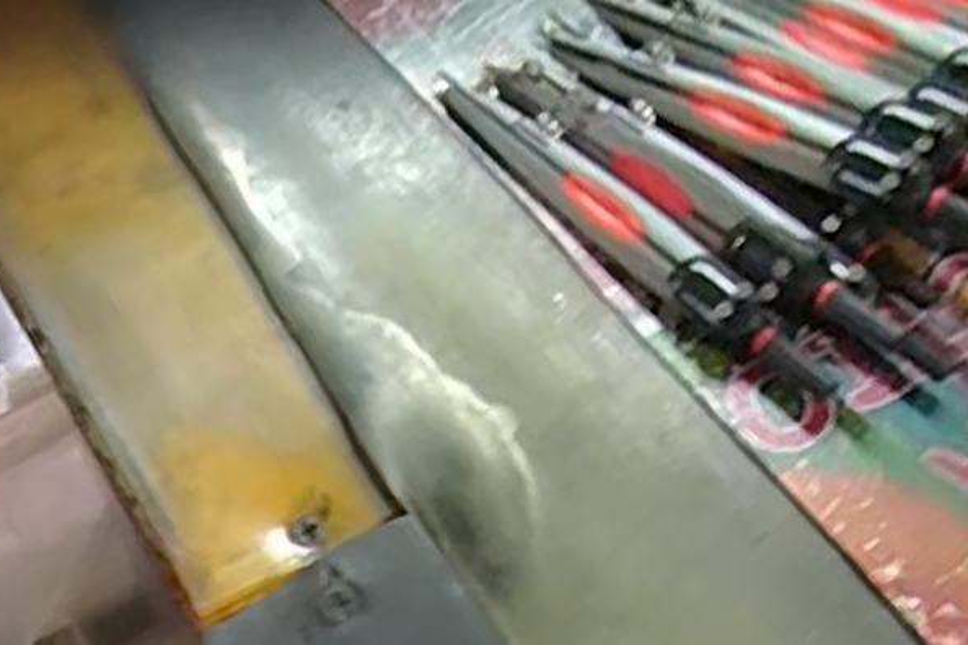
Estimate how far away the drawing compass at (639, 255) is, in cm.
27.5
